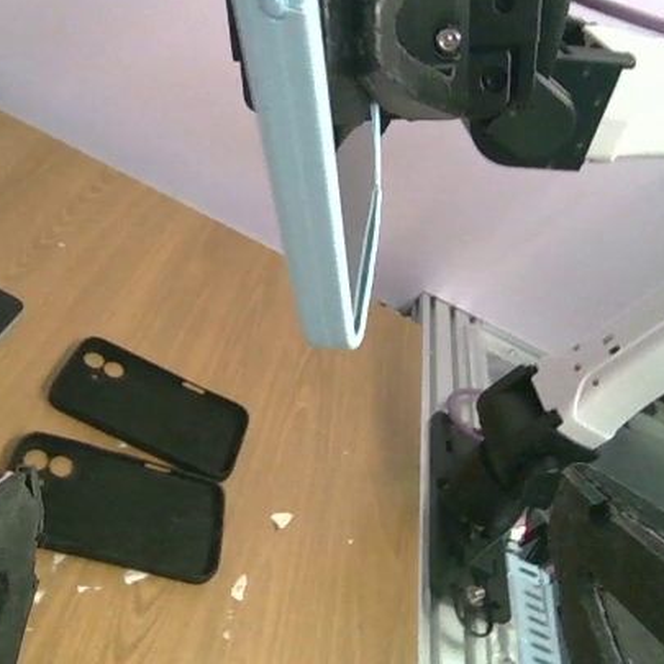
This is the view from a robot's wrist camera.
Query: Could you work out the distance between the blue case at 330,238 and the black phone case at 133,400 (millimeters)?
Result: 418 mm
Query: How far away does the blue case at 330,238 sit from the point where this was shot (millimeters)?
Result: 118 mm
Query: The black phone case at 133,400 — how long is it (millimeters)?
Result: 151 mm
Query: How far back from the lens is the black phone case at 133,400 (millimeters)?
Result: 502 mm
